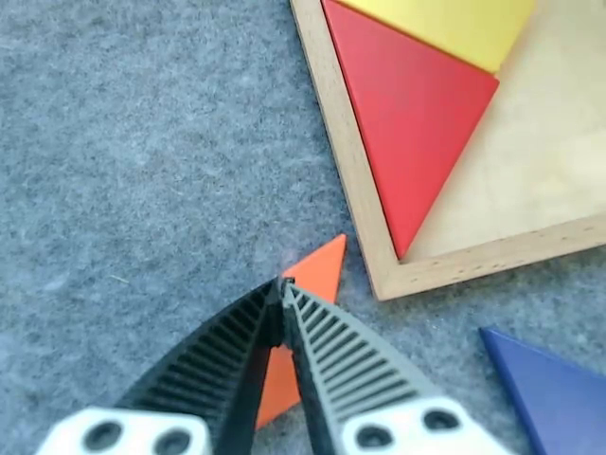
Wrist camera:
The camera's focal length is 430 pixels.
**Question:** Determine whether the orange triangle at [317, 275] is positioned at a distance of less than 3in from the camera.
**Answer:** no

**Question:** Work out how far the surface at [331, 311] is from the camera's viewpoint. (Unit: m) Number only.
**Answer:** 0.108

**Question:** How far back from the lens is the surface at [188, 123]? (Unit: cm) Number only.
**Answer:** 15.5

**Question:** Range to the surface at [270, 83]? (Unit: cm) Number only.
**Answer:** 15.6

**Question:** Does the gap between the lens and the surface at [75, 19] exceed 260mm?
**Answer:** no

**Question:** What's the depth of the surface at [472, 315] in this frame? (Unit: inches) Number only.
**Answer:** 5.4

